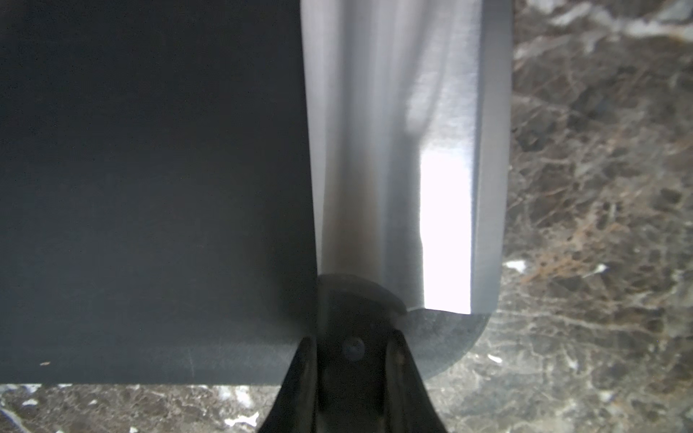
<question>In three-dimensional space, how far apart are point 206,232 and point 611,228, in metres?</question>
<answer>0.160</answer>
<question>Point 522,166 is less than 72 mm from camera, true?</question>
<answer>No.</answer>
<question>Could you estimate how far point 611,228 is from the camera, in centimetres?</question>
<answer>9.3</answer>
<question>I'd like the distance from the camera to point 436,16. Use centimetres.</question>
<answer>8.3</answer>
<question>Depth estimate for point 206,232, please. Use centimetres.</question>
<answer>10.1</answer>
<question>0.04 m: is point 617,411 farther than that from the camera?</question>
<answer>Yes.</answer>
